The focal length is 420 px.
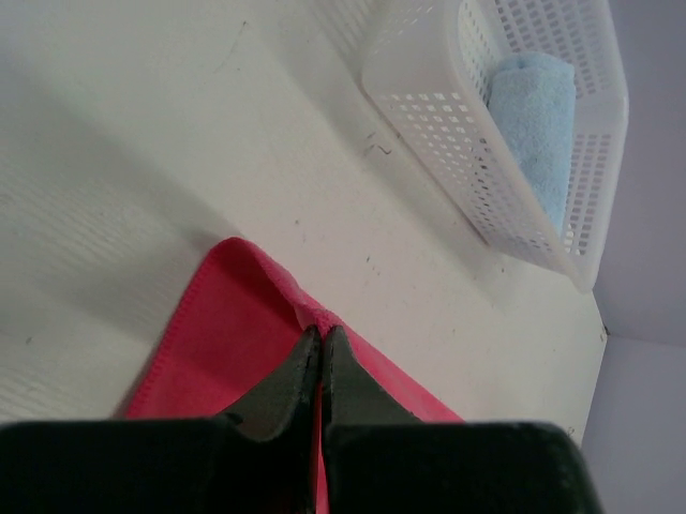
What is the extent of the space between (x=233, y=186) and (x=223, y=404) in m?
0.13

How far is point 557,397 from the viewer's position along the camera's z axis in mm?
696

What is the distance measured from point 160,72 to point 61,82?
4.6 cm

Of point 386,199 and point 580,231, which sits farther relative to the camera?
point 580,231

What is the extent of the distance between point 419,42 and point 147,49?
14.9 centimetres

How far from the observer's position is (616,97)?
0.48m

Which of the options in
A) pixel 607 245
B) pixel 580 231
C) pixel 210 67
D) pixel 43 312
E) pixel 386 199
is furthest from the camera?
pixel 607 245

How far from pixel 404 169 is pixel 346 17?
126 millimetres

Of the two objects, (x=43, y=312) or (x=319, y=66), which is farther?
(x=319, y=66)

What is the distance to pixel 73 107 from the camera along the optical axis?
188 mm

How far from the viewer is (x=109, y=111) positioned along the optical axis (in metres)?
0.20

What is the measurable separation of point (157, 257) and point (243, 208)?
2.33 inches

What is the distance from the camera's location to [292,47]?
272mm

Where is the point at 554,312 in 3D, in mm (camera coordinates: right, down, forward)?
(325, 82, 659)

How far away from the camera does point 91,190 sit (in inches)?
7.69

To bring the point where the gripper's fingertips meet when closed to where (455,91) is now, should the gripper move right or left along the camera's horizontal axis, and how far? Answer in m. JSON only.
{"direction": "right", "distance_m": 0.067}

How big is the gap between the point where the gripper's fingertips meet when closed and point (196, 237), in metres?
0.12

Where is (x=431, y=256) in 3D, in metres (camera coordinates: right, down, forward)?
(0.078, -0.004, 0.401)

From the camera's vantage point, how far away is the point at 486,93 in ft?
1.47

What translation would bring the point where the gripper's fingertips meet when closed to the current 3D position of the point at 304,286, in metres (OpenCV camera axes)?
(-0.023, -0.006, 0.143)

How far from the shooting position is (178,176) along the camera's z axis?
0.22 m

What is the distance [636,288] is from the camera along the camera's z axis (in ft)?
2.56

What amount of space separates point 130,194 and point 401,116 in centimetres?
19.9

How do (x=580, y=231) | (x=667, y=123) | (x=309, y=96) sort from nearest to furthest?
1. (x=309, y=96)
2. (x=580, y=231)
3. (x=667, y=123)

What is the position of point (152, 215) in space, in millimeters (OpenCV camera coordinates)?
(-103, -23, 216)

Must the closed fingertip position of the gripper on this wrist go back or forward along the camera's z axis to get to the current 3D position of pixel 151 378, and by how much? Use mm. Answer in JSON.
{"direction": "forward", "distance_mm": 70}

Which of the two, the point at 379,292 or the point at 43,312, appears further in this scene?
the point at 379,292
